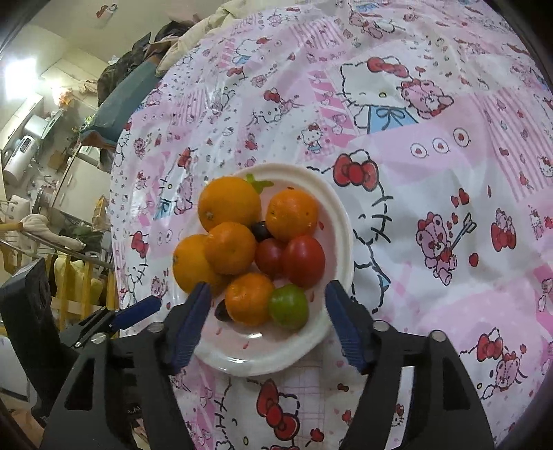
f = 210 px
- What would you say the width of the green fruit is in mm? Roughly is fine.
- Around 30 millimeters
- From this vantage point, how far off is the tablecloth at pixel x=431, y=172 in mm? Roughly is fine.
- Around 120 millimeters
